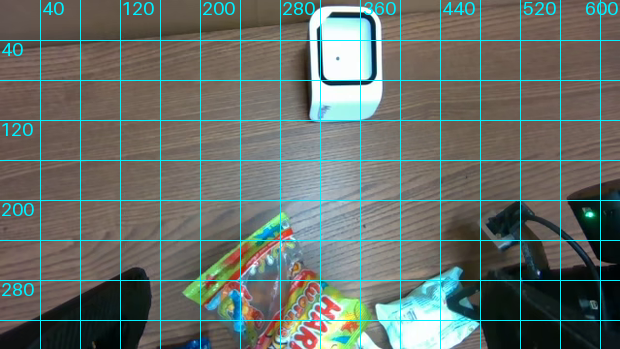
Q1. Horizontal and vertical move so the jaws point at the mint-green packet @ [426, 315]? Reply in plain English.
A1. Move the gripper 13.5 cm to the right and 23.4 cm down.

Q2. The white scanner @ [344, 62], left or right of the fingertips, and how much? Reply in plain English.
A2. 4.0 cm to the right to line up with the white scanner @ [344, 62].

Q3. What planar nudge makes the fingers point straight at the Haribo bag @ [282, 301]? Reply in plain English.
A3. Shift it 3.1 cm to the left and 20.1 cm down.

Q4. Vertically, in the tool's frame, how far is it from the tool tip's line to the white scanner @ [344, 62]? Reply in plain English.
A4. I'd say 2.8 cm up.

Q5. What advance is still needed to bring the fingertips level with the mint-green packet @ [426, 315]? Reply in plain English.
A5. Around 18.5 cm to go.

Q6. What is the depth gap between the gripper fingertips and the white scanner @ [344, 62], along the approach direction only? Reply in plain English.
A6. 32.9 cm in the pointing direction.

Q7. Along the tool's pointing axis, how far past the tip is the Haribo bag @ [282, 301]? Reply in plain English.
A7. Estimated 17.7 cm.

